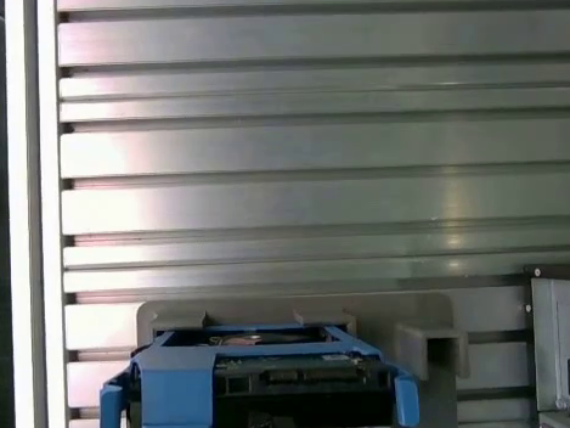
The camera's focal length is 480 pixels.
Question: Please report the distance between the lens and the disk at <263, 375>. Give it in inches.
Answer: 7.0 inches

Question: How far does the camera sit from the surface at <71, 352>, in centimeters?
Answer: 31.7 centimeters

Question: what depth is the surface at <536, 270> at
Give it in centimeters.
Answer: 33.7 centimeters

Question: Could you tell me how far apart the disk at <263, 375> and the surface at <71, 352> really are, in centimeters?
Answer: 20.1 centimeters

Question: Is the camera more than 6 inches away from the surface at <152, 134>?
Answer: yes

